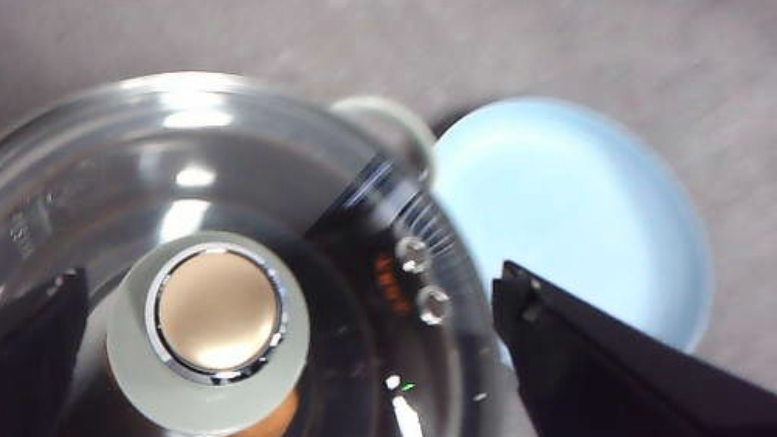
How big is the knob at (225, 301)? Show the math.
Real size ≈ 3.9 cm
Endpoints: (180, 359), (255, 264)
Size in the image = √((255 − 180)² + (359 − 264)²) = 121 px
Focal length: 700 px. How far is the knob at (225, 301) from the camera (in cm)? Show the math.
Depth = focal length × real size / size in the image = 700 × 3.9 / 121 = 22.6 cm
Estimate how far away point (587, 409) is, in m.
0.100
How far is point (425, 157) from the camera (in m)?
0.356
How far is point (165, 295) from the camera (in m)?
0.229
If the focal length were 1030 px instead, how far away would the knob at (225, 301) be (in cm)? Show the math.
Depth = focal length × real size / size in the image = 1030 × 3.9 / 121 = 33.2 cm
